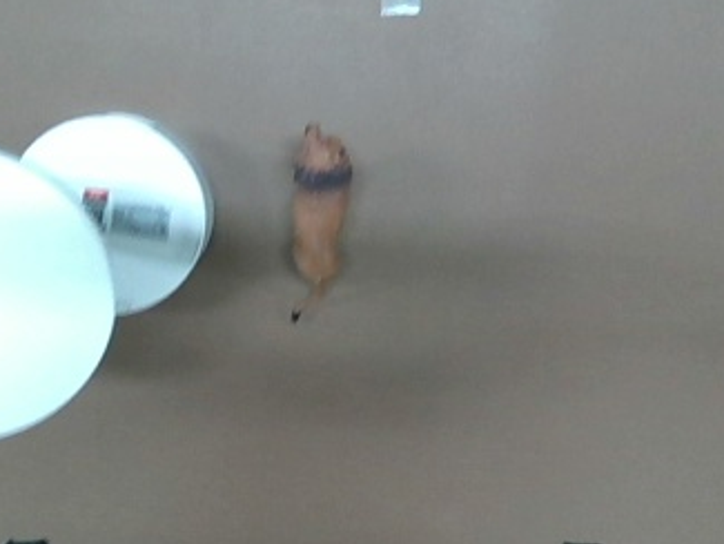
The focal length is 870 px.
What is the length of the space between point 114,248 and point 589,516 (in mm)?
363

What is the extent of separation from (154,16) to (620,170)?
0.995 feet

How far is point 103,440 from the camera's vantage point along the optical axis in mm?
571

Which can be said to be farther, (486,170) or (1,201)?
(486,170)

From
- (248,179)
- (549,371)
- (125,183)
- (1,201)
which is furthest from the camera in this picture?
(549,371)

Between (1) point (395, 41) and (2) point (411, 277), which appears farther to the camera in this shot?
(2) point (411, 277)

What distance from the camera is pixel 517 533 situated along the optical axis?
0.598 metres

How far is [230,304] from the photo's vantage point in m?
0.554

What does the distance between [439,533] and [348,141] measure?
274 mm

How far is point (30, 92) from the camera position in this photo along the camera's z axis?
0.519 metres

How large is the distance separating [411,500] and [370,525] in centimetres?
3.2

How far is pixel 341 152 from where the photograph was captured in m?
0.476

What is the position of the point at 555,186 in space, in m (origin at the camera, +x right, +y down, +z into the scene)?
(0.123, -0.055, 0.546)

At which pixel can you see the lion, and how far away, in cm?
(321, 199), 47.8 cm

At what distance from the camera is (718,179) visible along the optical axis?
54.9 centimetres

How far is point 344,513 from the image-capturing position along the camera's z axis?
0.590 m

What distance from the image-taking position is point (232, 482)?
0.581m

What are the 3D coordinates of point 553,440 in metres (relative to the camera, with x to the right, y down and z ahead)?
(0.129, 0.112, 0.584)
